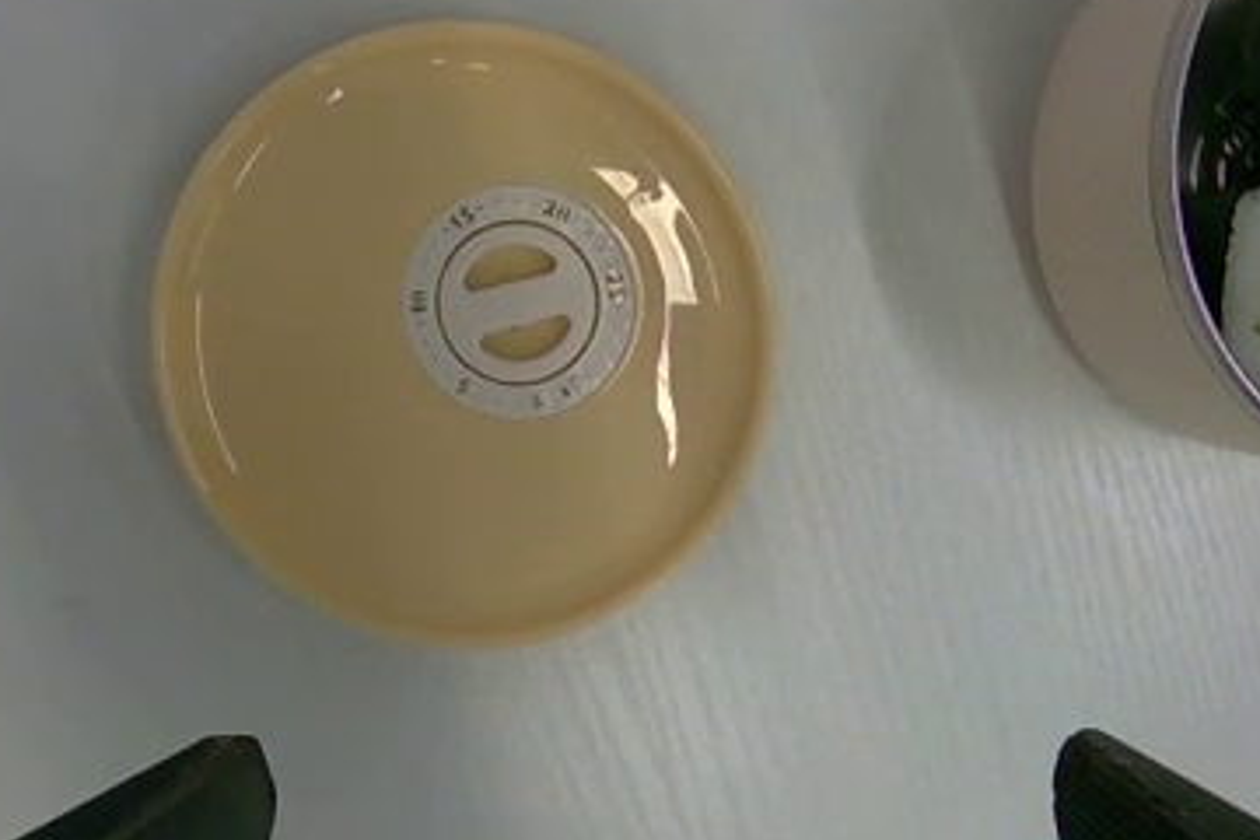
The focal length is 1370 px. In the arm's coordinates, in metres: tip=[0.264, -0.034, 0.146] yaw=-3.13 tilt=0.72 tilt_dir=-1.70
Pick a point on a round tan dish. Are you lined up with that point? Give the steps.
Round tan dish: pixel (463, 292)
Going straight down, the gripper lands at: (580, 593)
Error right in the picture ≈ -0.021 m
Error up in the picture ≈ 0.057 m
Picture right, in the arm's axes = (cos(yaw), sin(yaw)) = (cos(-3.13), sin(-3.13)) = (-1.000, -0.012)
Picture up, in the arm's axes = (-sin(yaw), cos(yaw)) = (0.012, -1.000)
Move = error right × picture right + error up × picture up = -0.021 × (-1.000, -0.012) + 0.057 × (0.012, -1.000) = (0.022, -0.057) m
Target = tip + move = (0.264, -0.034) + (0.022, -0.057) = (0.286, -0.091) m
Distance to move = √(0.022² + (-0.057)²) = 0.061 m
Lined up (within 0.02 m)? 0.061 ≥ 0.02, so no
